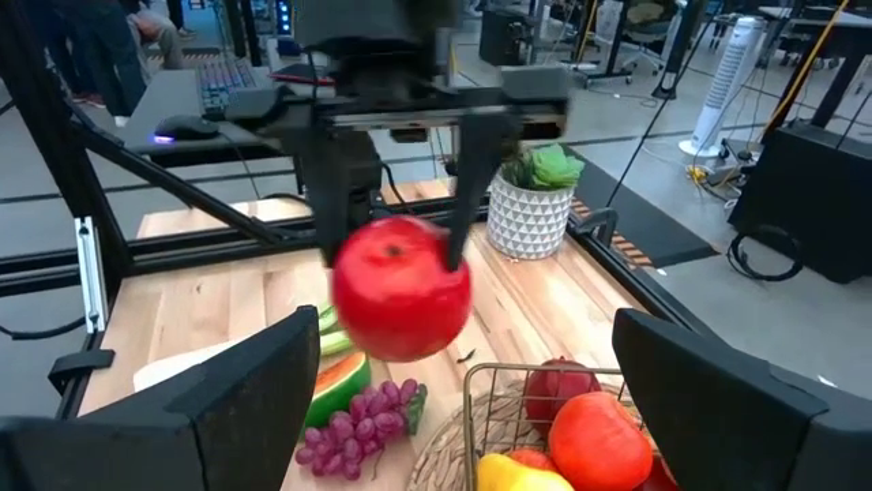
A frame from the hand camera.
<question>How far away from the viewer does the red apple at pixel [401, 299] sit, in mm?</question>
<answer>The red apple at pixel [401, 299] sits about 216 mm away.</answer>
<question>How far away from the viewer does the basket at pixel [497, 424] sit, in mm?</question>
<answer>The basket at pixel [497, 424] sits about 469 mm away.</answer>
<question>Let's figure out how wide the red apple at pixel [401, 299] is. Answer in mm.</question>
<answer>I'd say 65 mm.</answer>
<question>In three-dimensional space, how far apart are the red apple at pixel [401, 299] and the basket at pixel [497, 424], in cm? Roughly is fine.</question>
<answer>Approximately 31 cm.</answer>
